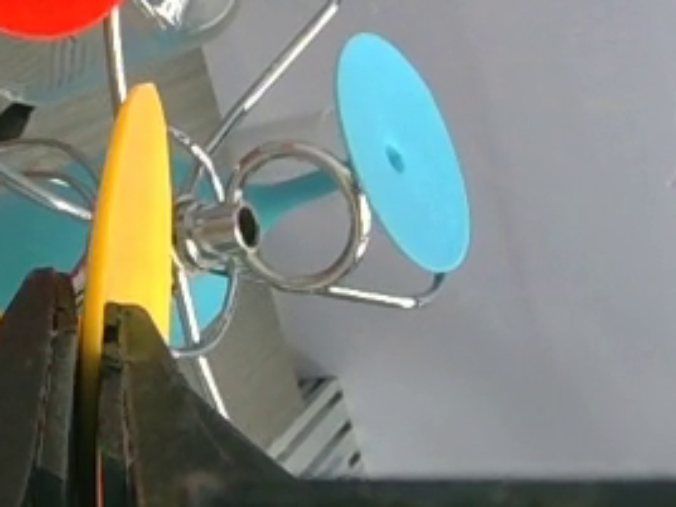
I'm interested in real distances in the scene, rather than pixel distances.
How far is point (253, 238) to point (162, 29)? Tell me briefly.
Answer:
8.2 cm
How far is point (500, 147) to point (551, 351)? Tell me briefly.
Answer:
16.7 cm
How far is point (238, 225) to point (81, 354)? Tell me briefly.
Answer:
13.2 cm
